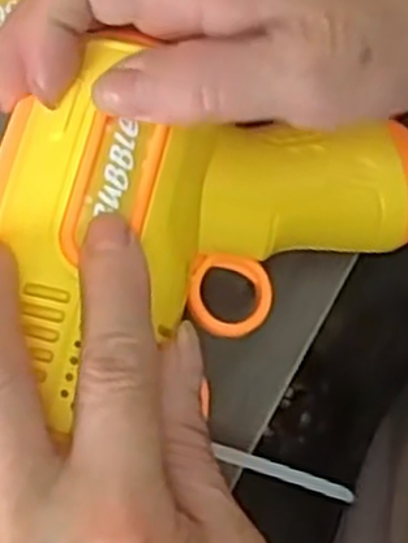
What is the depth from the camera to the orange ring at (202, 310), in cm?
27.1
